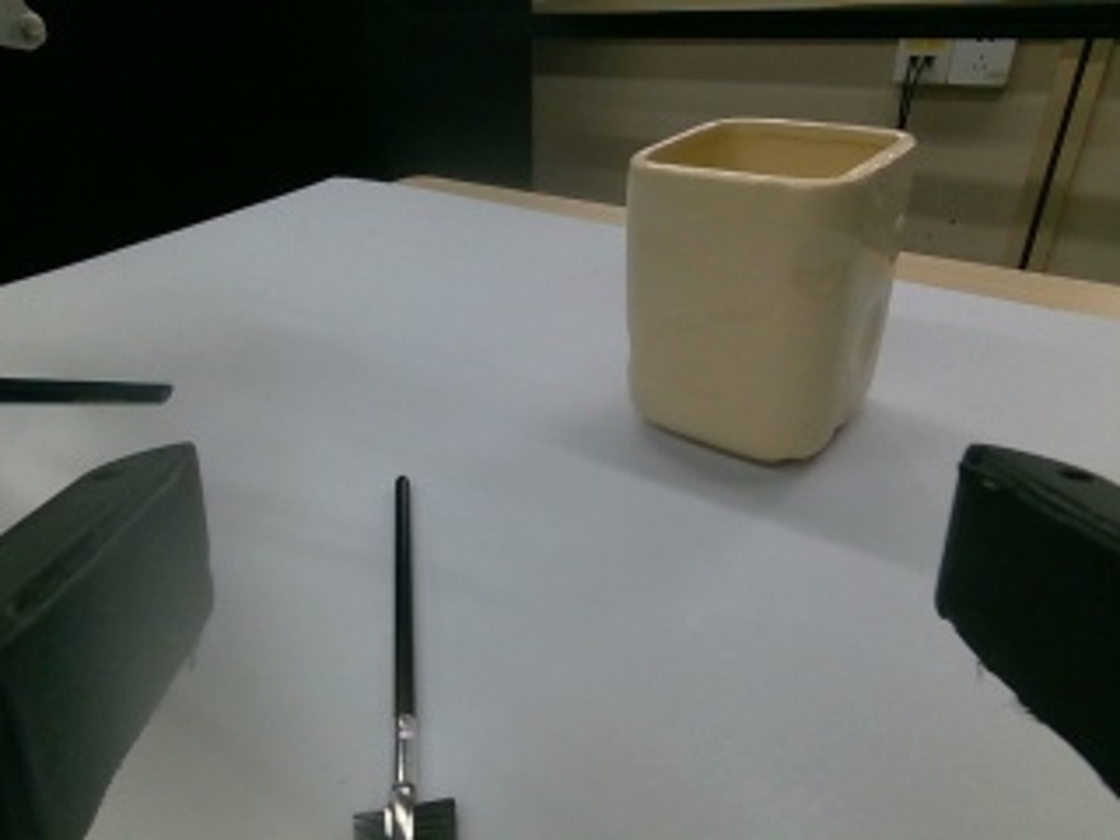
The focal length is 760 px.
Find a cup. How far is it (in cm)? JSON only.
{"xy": [764, 197], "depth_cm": 23.5}
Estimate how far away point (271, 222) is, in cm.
62.2
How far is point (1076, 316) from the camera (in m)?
0.37
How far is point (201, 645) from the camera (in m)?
0.24
